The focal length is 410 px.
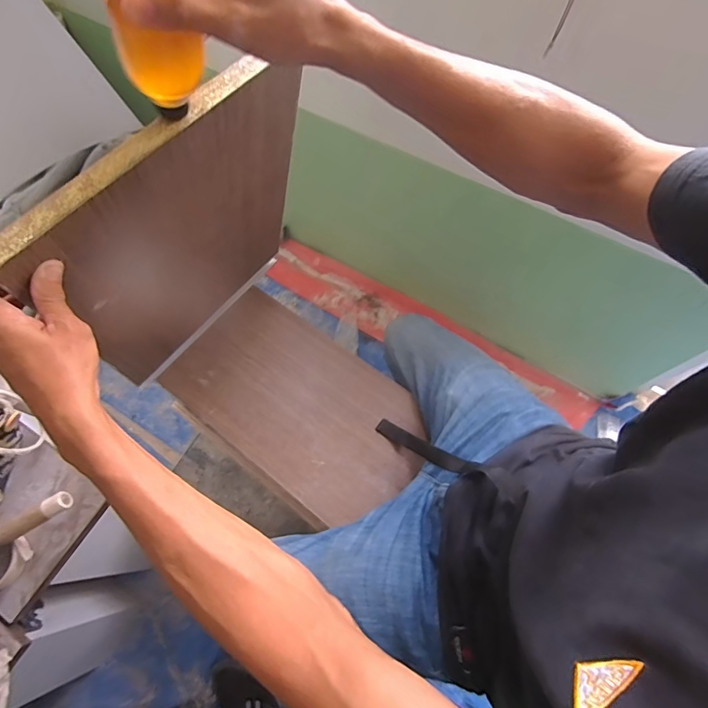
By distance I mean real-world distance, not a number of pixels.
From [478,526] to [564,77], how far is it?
2.065 feet

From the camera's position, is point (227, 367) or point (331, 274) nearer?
point (227, 367)

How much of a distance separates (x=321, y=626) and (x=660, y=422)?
0.949ft

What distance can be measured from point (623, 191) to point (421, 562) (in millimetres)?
425

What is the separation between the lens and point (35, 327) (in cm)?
29.3

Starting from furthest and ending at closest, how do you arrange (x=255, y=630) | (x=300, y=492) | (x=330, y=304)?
1. (x=330, y=304)
2. (x=300, y=492)
3. (x=255, y=630)

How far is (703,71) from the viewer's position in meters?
0.554

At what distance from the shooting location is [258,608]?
0.274 meters

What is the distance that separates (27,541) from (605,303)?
3.569ft

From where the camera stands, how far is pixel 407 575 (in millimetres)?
481

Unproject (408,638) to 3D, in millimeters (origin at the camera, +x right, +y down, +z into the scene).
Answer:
(60, 319, 456)

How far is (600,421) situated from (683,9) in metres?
0.909

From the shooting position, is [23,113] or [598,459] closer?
[598,459]

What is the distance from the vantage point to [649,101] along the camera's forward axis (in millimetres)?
607

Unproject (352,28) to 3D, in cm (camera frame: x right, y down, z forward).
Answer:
(-0.2, -20.8, 26.6)

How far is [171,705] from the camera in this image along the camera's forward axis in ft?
2.853

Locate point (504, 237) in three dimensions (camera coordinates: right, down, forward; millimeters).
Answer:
(293, -227, 826)

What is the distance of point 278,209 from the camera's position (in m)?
0.638

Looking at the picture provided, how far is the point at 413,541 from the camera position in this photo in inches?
19.75

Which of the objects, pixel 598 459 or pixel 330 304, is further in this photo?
pixel 330 304

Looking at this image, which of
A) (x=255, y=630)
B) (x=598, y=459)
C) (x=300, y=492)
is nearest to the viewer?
(x=255, y=630)

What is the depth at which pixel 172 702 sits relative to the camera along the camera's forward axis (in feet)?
2.869

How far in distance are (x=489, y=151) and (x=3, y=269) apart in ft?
1.242
